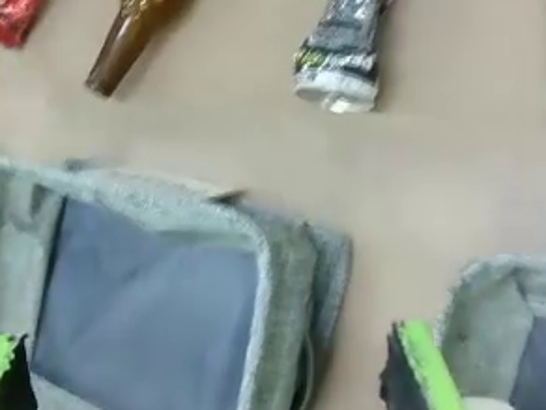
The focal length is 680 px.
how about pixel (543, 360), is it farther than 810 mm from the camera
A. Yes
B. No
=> B
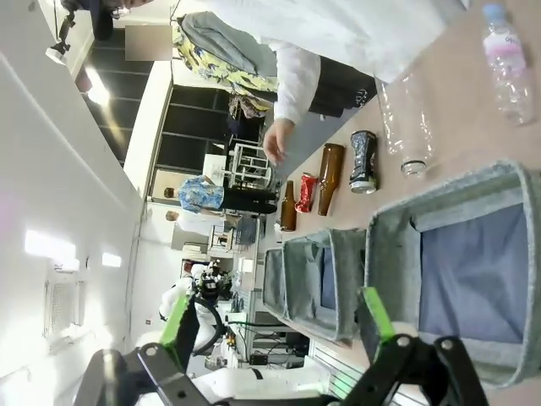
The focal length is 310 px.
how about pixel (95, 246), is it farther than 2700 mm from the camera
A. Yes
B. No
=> A
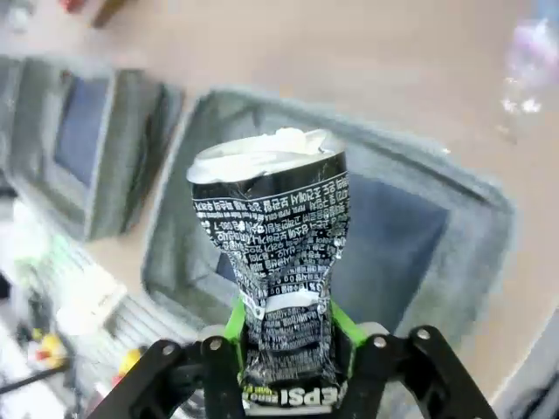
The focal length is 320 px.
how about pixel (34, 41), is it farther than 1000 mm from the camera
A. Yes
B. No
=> B
